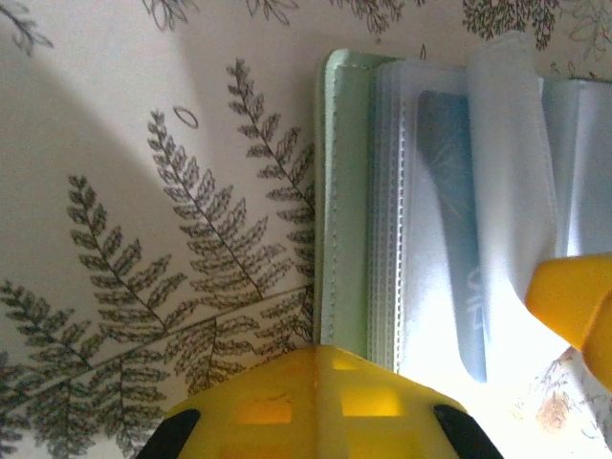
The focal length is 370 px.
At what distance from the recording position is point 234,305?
3.27 inches

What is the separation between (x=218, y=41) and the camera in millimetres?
73

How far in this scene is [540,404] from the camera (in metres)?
0.160

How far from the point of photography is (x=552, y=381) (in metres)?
0.162

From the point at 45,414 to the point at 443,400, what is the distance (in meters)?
0.072

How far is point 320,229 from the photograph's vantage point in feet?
0.289

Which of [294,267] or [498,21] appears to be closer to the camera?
[294,267]

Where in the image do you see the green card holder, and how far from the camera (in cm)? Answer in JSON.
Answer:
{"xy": [344, 191], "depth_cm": 8.6}

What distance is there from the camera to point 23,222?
0.062m

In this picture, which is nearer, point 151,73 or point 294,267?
point 151,73

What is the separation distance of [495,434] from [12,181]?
174mm

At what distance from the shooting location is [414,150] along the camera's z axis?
0.083 metres

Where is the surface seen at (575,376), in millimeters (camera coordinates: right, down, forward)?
(125, 69, 173)

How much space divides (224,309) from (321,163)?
0.039 metres

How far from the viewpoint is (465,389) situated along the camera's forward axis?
0.122 metres

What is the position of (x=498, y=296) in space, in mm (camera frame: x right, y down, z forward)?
(52, 18, 101)

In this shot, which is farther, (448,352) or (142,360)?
(448,352)
